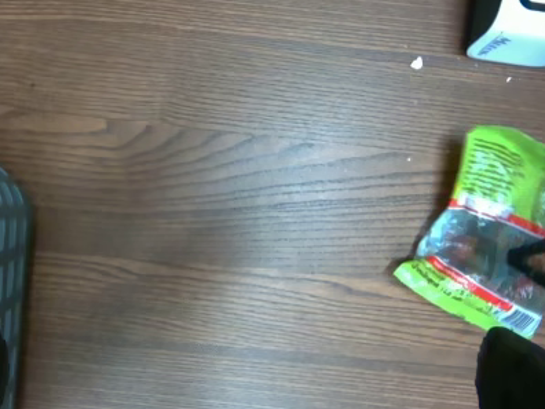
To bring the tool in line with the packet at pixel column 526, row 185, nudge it right.
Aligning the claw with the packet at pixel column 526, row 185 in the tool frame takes 25 centimeters to the right and 9 centimeters down.
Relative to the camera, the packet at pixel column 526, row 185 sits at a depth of 39 centimeters.
